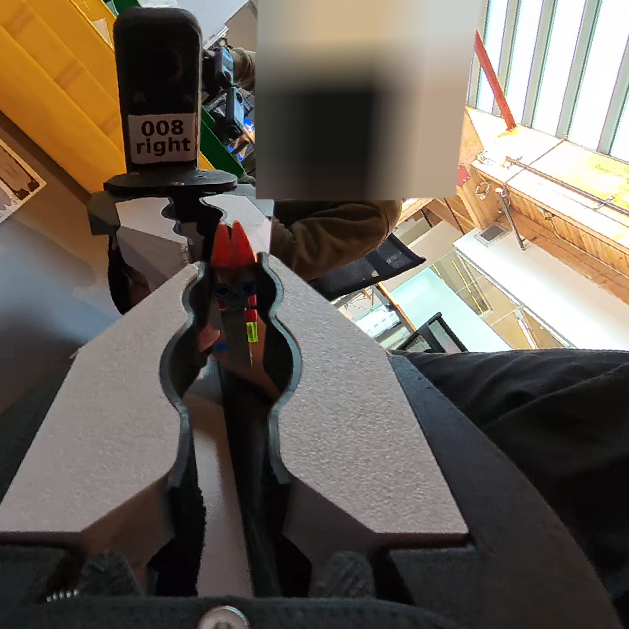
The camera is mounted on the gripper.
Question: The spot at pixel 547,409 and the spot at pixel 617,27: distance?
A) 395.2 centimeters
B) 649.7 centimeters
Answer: B

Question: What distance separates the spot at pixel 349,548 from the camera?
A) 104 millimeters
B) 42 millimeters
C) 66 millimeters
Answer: C

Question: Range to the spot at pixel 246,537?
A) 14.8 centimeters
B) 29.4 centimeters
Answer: B

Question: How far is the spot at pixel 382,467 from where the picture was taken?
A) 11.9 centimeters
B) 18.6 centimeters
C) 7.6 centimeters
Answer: C

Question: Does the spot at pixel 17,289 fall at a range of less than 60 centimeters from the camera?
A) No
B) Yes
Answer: B

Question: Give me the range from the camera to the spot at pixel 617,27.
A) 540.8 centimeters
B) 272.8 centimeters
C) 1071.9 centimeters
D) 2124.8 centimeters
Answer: A

